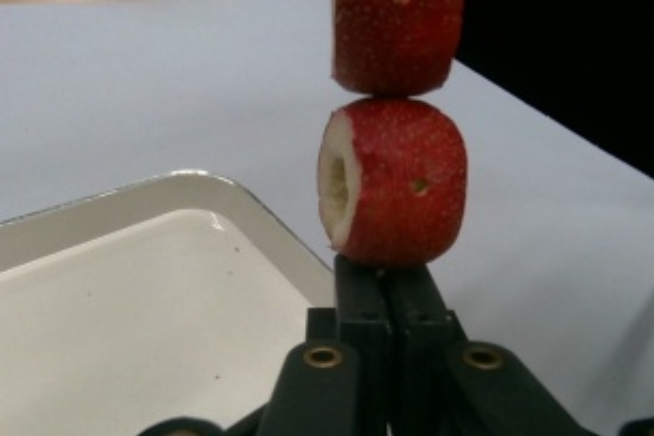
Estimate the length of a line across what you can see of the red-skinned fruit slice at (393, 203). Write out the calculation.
Actual size ~ 3.3 cm
Opposite edges: (393, 99), (393, 268)
Size in the image = 268 - 99 = 169 px
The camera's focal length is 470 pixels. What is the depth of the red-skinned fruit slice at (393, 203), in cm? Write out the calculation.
Depth = focal length * actual size / size in the image = 470 * 3.3 / 169 = 9.2 cm
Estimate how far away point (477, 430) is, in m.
0.060
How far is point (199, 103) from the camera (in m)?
0.297
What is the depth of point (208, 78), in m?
0.322
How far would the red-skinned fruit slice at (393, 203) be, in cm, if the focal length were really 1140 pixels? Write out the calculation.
Depth = focal length * actual size / size in the image = 1140 * 3.3 / 169 = 22.3 cm
